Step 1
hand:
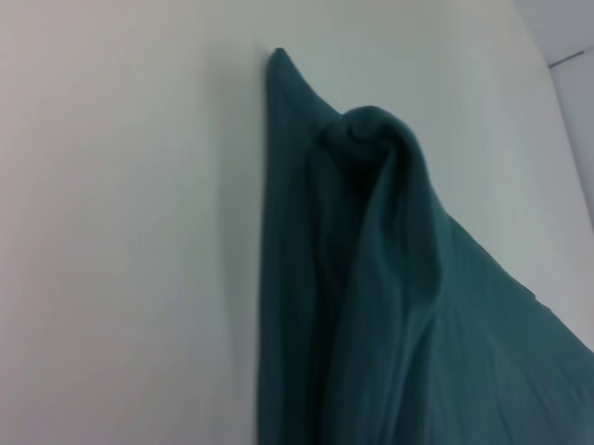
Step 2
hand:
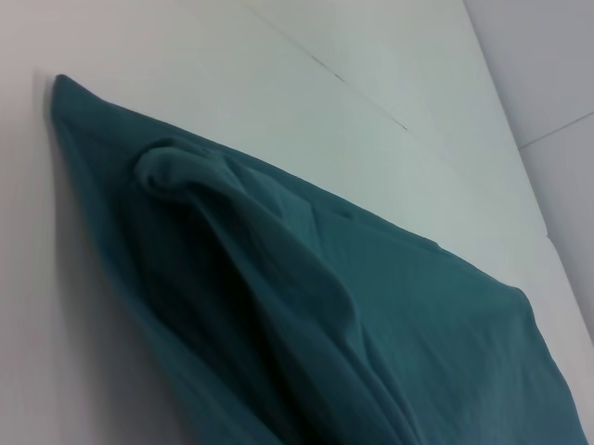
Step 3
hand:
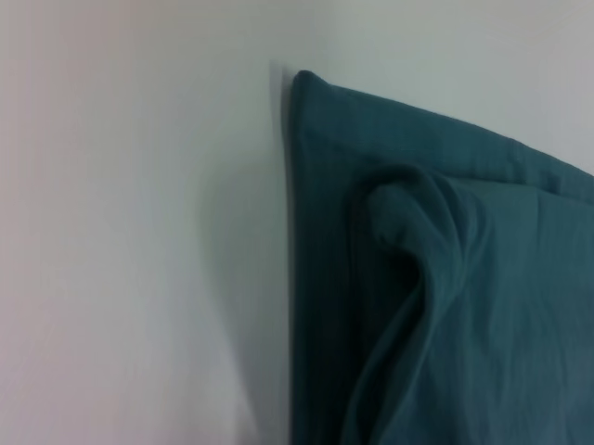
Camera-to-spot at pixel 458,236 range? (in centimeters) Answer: 20.4
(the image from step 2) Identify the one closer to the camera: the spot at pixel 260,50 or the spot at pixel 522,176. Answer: spot at pixel 260,50
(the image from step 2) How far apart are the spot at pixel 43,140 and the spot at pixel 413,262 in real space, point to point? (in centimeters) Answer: 29.4
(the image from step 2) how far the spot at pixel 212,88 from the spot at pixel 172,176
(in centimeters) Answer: 11.0
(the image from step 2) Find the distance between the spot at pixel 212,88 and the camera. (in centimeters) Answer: 33.6
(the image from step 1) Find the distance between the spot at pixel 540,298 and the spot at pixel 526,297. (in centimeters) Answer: 9.1
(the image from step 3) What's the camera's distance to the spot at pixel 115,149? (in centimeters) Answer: 15.5
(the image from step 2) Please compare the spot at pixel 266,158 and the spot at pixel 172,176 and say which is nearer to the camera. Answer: spot at pixel 172,176
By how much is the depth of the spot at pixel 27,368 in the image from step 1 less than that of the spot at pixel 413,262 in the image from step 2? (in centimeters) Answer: 30.6
